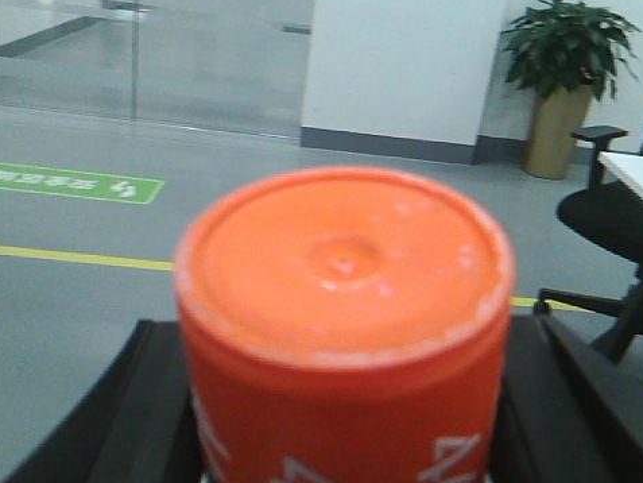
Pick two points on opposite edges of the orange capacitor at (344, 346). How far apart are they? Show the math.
True size ≈ 4.0 cm
Edges: (184, 346), (506, 346)
Size in the image = 506 − 184 = 322 px
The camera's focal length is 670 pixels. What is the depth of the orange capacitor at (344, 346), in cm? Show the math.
Depth = focal length × true size ÷ size in the image = 670 × 4.0 ÷ 322 = 8.3 cm
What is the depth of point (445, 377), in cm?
7.6
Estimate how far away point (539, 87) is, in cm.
340.6
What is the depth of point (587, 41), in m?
3.219
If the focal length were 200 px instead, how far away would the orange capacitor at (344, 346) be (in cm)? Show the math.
Depth = focal length × true size ÷ size in the image = 200 × 4.0 ÷ 322 = 2.5 cm
